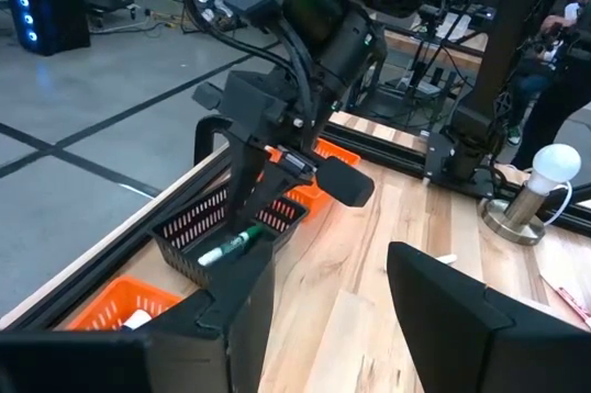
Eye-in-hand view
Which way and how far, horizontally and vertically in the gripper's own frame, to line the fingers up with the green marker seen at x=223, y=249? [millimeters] The gripper should go 105 millimeters to the left and 146 millimeters down.
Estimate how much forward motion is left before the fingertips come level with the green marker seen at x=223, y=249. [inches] Roughly 11.0 inches ahead of the tips.
